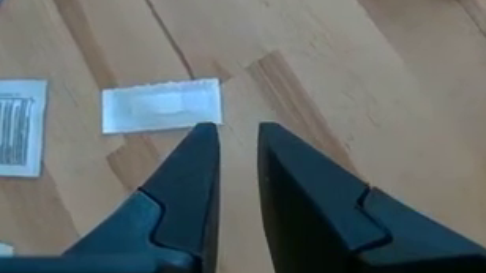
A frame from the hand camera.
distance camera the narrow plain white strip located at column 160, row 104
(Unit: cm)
Its depth is about 25.5 cm.

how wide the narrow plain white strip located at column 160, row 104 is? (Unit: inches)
Something like 0.9 in.

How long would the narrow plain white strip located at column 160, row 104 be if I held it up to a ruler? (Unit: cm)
Probably 6.1 cm.

